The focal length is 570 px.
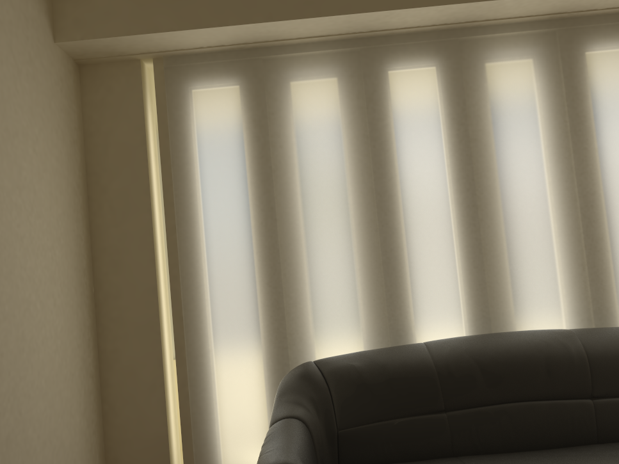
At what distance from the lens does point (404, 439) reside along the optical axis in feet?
8.46

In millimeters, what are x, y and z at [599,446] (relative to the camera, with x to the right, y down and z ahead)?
(1247, 922, 2445)

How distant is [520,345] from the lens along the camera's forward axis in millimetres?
2715

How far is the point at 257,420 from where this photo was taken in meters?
3.04

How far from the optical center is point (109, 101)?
318 centimetres

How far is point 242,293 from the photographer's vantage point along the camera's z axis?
3082mm

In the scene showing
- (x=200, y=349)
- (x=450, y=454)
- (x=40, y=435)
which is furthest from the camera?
(x=200, y=349)

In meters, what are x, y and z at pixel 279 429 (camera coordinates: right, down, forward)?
(-0.13, 0.85, 2.44)

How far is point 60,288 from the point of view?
2.71 meters

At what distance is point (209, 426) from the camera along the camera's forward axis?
3.04 metres

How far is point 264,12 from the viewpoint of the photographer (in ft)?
9.49

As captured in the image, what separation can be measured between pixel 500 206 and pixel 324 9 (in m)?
1.40

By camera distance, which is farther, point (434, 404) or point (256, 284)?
point (256, 284)

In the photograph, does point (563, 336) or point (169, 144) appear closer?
point (563, 336)

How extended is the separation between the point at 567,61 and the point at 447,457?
220 cm

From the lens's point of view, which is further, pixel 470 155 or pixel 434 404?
pixel 470 155

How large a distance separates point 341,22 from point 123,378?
2.23 meters

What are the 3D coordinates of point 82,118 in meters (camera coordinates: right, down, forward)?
(-1.27, -0.63, 3.18)

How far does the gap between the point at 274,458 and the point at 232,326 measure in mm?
1059

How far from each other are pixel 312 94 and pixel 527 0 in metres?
1.21

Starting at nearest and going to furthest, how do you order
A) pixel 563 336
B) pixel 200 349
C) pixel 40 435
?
pixel 40 435 → pixel 563 336 → pixel 200 349

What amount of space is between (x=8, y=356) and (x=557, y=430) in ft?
7.74

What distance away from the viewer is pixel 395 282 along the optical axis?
3076mm
